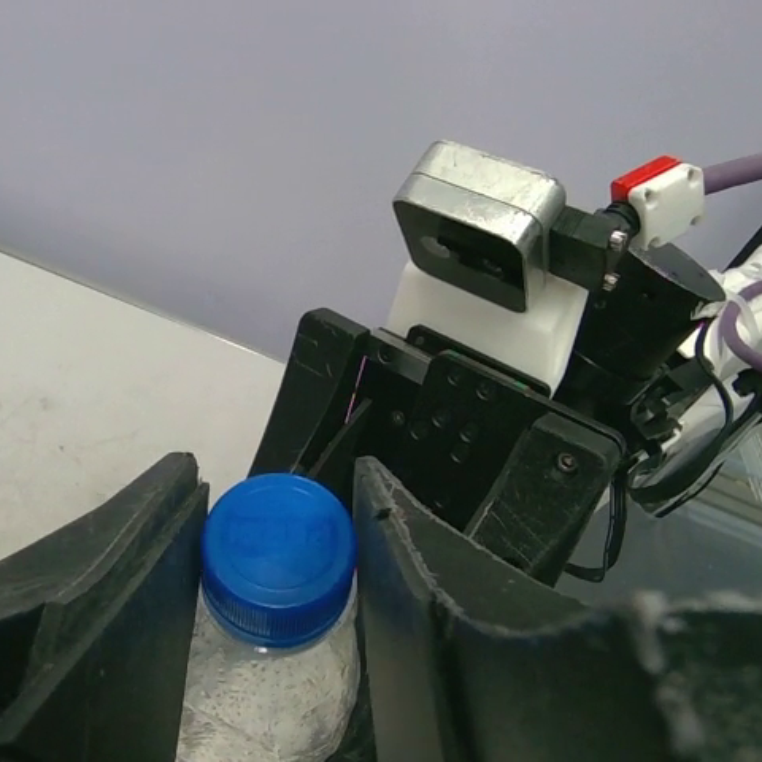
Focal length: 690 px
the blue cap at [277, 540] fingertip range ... 2.6 centimeters
